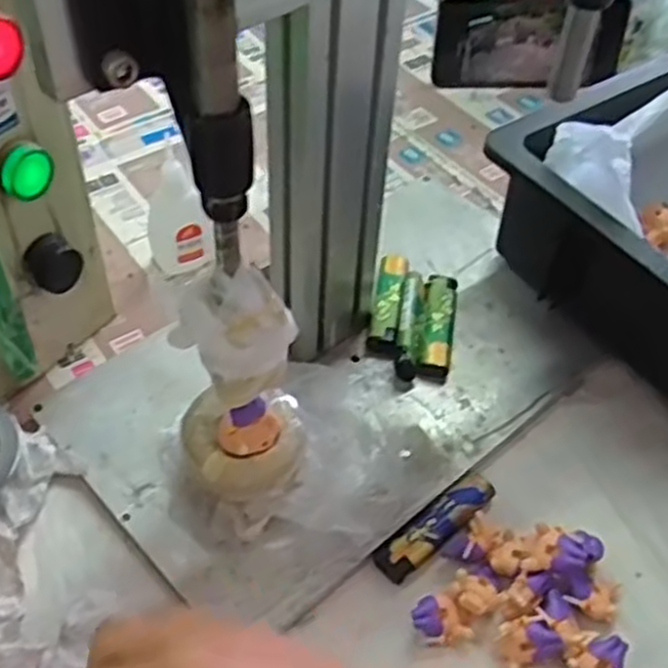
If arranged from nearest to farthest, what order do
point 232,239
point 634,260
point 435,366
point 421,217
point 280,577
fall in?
point 232,239
point 280,577
point 634,260
point 435,366
point 421,217

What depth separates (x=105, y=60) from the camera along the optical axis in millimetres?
256

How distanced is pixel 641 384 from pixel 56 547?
1.181ft

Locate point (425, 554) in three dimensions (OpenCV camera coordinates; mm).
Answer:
(48, 117, 421)

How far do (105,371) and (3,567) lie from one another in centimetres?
13.0

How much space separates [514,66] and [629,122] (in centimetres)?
21.3

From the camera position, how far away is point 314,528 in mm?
422

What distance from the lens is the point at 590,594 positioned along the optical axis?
1.321 feet

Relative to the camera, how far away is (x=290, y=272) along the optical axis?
1.486ft

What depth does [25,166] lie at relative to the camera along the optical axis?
0.40 metres

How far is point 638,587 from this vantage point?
421 mm

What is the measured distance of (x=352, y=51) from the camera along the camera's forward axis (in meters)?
0.37

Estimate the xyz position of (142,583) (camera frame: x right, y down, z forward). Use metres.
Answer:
(-0.099, 0.129, 0.407)

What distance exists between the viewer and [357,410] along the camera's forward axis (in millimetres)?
475

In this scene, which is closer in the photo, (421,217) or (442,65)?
(421,217)

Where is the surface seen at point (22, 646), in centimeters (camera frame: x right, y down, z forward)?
(-14.7, 14.7, 36.6)

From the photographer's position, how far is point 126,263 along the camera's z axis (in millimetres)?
580

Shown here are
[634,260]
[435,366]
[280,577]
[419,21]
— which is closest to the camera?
[280,577]

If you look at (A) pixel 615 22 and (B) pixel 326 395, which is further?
(A) pixel 615 22

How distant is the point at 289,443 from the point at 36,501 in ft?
0.48

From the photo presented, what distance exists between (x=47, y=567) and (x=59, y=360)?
0.14 m

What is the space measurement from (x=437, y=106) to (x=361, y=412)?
35.4cm

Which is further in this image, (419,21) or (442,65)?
(419,21)
